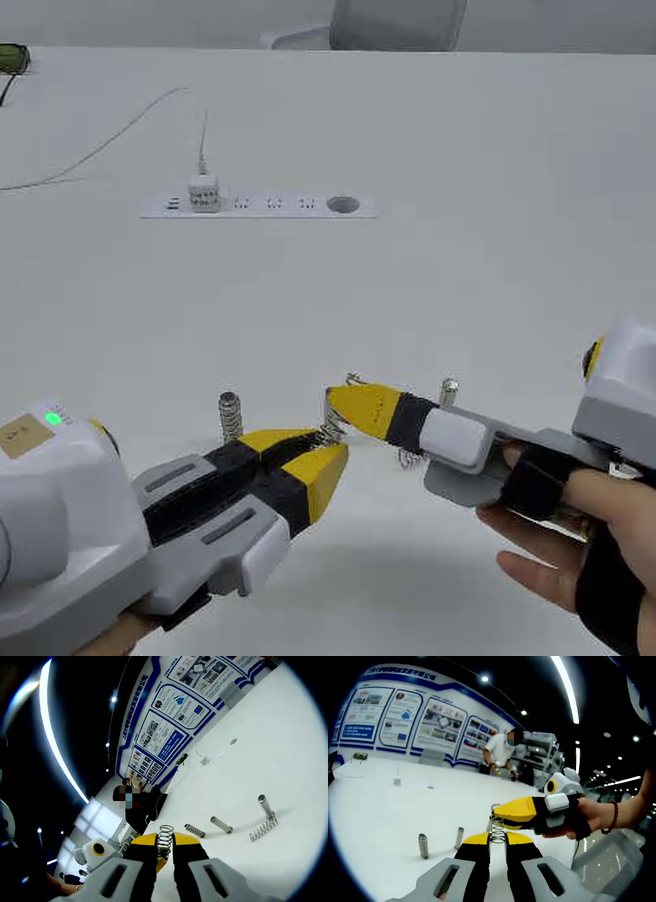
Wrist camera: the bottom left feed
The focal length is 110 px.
Looking through the camera, the spot at pixel [200, 714] is about 1.7 metres away.
The distance between the camera and the spot at pixel [250, 755] comes out to 0.2 metres.
From where the picture was taken, the spot at pixel [170, 695] is about 1.6 metres away.
The camera depth at the spot at pixel [152, 733] is 2.4 metres.
Judging by eye, the spot at pixel [128, 753] is 3.3 metres from the camera.
